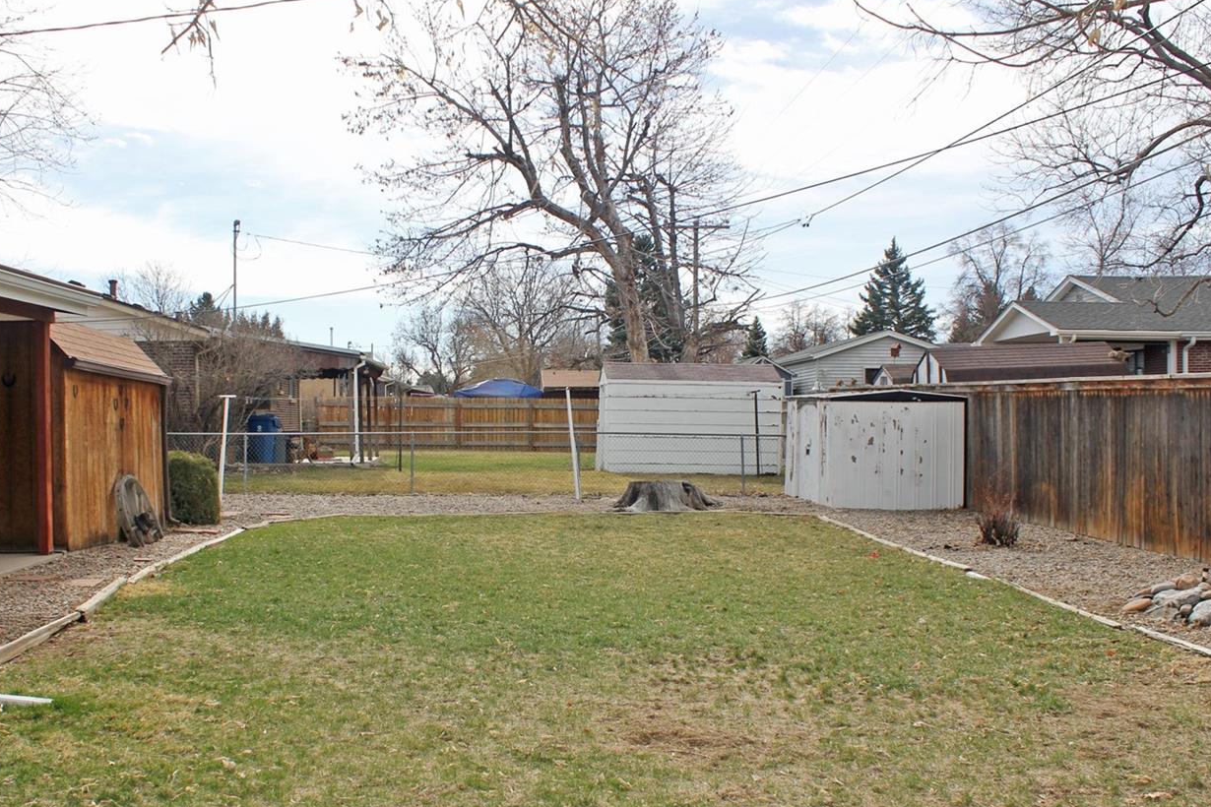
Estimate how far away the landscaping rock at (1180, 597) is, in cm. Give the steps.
Edge pixels: (1155, 602), (1201, 596)
Actual size ≈ 32.7 cm
Apparent size = √((1201 − 1155)² + (602 − 596)²) = 46 px
Focal length ≈ 1070 px
Depth = focal length × actual size ÷ apparent size = 1070 × 32.7 ÷ 46 = 760.6 cm
